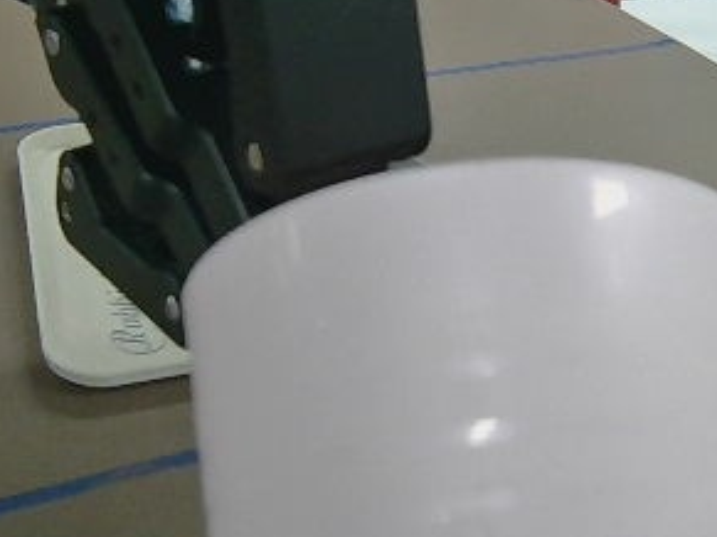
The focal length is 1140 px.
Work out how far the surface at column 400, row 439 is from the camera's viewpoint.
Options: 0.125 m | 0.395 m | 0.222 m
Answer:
0.125 m
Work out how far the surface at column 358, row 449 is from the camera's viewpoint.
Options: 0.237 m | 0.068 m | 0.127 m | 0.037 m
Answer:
0.127 m
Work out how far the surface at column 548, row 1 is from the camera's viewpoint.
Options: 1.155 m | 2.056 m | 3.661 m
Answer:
1.155 m
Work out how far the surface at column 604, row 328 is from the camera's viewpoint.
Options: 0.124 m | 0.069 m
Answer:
0.124 m
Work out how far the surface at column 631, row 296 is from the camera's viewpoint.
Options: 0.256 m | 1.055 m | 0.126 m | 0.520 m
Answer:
0.126 m
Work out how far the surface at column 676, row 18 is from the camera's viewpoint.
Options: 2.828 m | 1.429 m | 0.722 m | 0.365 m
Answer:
1.429 m
